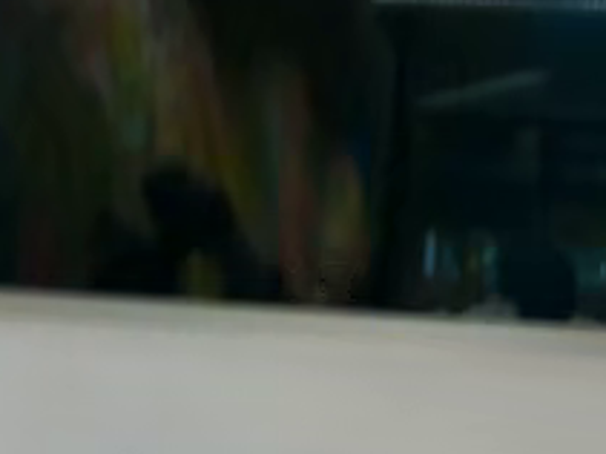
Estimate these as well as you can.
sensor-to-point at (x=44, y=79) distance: 75.3 centimetres
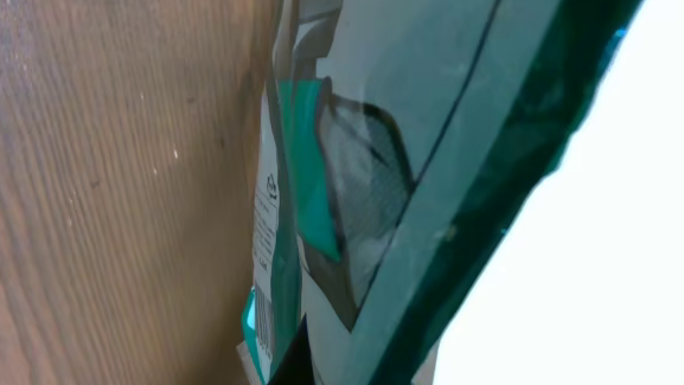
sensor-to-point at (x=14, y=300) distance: 22.6 centimetres
